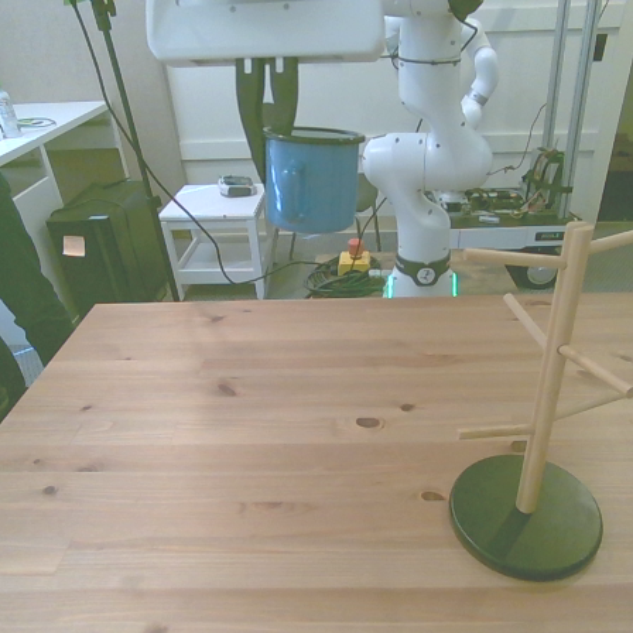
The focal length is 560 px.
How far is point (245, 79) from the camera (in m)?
0.469
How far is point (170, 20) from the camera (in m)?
0.461
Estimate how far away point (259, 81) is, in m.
0.467
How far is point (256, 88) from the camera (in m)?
0.469
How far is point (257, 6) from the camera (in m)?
0.447
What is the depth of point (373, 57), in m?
0.456
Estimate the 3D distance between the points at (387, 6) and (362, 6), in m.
0.500
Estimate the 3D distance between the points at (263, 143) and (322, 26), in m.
0.103
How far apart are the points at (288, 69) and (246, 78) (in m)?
0.037
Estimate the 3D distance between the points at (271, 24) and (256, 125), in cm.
7.7
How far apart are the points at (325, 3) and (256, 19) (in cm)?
5.8
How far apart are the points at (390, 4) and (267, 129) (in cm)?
52.3
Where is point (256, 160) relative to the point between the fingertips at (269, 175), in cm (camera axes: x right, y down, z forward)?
-0.9, -1.0, -1.2
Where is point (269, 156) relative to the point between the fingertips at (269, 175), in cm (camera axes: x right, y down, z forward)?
0.2, -1.3, -1.5
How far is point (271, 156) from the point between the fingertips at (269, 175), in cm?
2.1
